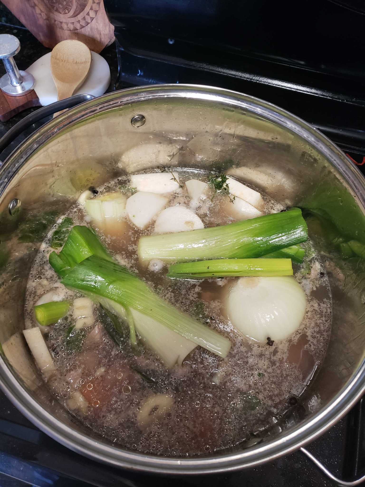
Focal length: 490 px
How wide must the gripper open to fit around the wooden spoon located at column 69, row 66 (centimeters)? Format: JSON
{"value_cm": 4.9}
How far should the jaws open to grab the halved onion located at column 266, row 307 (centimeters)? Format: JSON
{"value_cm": 8.3}
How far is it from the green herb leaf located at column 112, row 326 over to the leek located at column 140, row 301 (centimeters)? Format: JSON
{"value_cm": 4.5}
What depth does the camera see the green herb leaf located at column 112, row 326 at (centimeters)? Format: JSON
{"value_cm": 51.8}
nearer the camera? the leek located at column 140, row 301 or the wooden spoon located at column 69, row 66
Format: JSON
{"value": "leek"}
